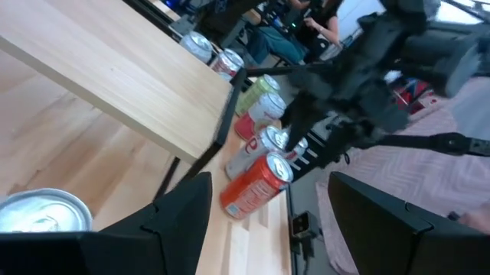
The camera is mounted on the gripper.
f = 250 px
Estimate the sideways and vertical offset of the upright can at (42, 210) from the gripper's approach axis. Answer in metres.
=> 0.138 m to the left, 0.039 m down
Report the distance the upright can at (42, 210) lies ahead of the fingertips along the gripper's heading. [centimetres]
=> 3.2 cm
